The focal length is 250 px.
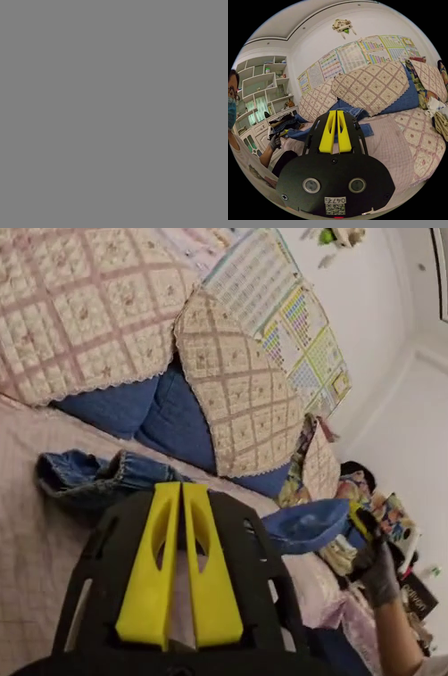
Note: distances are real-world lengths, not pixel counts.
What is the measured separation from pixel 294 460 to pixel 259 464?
87.5cm

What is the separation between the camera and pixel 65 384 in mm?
858

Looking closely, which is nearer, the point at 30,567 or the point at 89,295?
the point at 30,567

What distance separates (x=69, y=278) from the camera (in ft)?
2.495

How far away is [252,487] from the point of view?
2046mm

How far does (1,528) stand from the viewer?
0.348 m

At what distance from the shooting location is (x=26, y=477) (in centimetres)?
50.8

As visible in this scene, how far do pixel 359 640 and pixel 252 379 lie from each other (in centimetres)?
223.0

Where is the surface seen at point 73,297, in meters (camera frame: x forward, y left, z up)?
(0.794, 0.566, 0.648)

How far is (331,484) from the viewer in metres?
3.273

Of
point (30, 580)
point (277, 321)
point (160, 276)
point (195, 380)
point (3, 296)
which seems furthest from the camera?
point (277, 321)

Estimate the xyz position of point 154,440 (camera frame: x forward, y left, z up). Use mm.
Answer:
(1369, 387, 68)

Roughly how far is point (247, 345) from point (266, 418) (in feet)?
1.812

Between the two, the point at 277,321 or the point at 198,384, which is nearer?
the point at 198,384

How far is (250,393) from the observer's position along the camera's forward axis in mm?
1716

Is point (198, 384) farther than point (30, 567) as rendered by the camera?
Yes

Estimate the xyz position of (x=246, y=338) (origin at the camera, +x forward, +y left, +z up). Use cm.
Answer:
(161.5, -16.8, 75.9)

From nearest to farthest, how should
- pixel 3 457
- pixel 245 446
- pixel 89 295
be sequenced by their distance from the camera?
pixel 3 457 → pixel 89 295 → pixel 245 446

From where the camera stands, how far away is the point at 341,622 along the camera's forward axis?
1747 mm

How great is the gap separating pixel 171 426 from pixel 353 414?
4029mm

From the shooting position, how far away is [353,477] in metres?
3.758

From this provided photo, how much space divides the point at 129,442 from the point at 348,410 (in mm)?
3998

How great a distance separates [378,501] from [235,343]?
3.388 m
